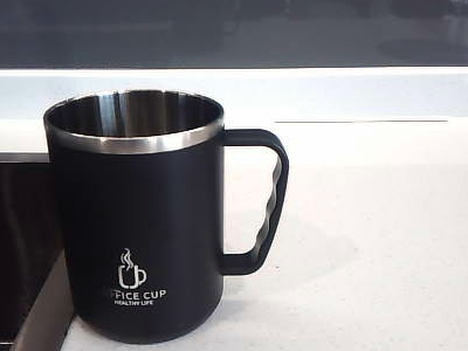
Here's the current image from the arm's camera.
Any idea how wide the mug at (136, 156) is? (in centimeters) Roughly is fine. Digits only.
11
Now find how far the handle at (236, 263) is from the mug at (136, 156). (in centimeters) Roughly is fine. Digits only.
9
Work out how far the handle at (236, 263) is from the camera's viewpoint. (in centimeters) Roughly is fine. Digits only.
28
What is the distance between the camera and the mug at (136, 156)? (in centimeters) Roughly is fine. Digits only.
22
